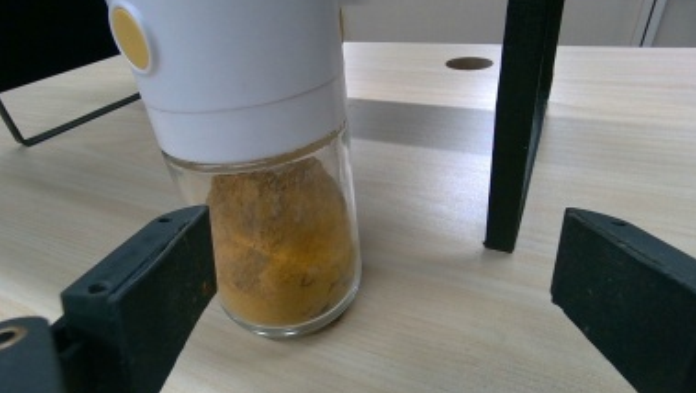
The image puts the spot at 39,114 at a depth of 20.1 inches.
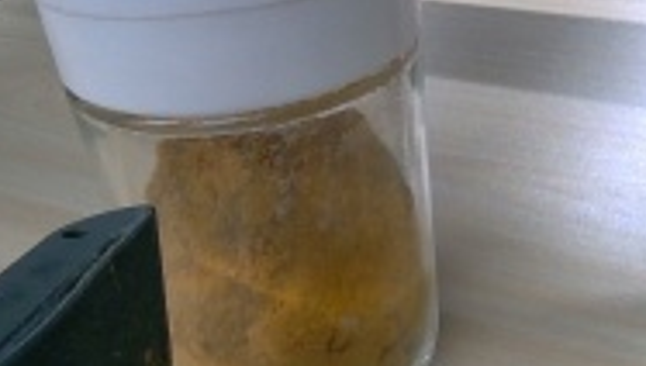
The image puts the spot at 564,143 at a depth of 11.7 inches.
